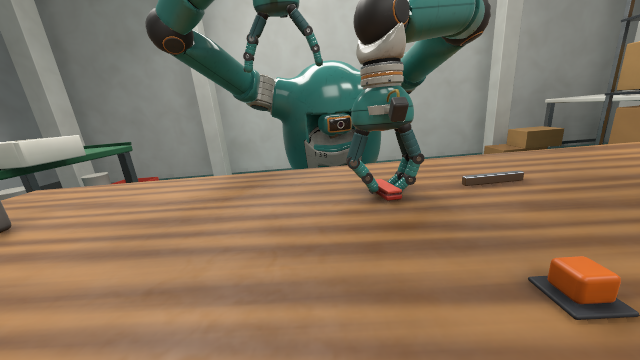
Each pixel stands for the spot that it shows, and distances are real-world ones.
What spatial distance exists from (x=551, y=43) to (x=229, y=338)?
570.3 cm

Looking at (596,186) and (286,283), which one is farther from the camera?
(596,186)

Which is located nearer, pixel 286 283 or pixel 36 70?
pixel 286 283

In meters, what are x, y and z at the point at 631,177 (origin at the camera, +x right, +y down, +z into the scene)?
(0.485, -0.004, 0.384)

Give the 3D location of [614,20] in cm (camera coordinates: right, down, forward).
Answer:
(450.7, -244.1, 377.2)

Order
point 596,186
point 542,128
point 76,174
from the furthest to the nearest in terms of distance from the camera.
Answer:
point 76,174
point 542,128
point 596,186

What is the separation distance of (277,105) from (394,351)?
2.580 feet

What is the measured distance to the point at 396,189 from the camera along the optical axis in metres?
0.370

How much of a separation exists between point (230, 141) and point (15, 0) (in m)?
3.067

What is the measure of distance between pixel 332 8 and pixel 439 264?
4.493 meters

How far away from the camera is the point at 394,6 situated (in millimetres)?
299

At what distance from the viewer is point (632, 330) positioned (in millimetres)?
149

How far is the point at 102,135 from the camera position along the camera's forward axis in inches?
173.93

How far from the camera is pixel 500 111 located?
3.641m

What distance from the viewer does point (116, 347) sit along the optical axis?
16.9cm

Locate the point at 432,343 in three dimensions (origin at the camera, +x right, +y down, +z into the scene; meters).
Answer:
(0.070, 0.101, 0.152)

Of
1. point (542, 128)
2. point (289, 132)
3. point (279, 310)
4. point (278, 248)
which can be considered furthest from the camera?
point (542, 128)

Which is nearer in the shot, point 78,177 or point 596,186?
point 596,186

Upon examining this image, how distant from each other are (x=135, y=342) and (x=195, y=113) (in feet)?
15.601

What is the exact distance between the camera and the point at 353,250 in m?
0.258

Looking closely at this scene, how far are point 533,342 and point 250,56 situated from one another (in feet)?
1.863

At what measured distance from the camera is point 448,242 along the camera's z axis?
256 millimetres

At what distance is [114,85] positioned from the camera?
13.699ft
